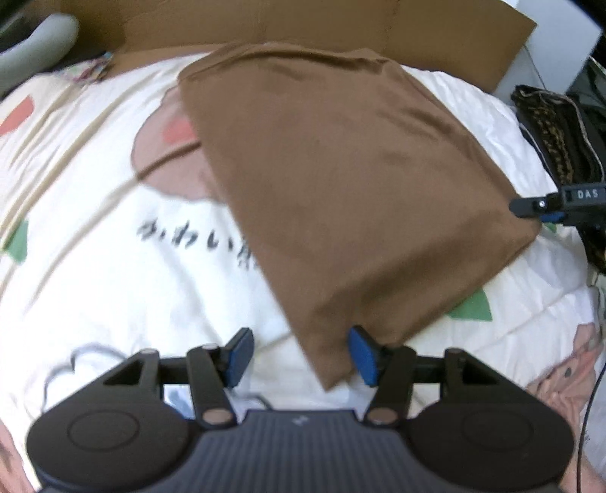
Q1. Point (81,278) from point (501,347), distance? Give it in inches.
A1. 13.0in

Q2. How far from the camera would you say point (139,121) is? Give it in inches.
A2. 9.0in

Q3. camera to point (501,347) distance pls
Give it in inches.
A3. 6.7in

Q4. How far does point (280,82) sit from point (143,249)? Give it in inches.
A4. 8.4in

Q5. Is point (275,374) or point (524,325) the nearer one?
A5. point (275,374)

